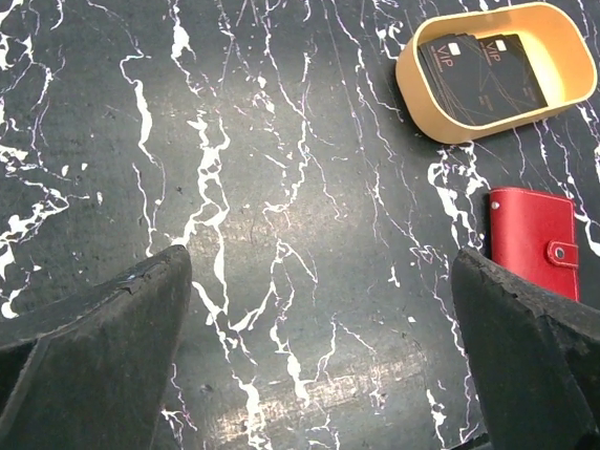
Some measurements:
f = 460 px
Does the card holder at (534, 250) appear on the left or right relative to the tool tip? right
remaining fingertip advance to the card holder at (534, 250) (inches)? 5.0 inches
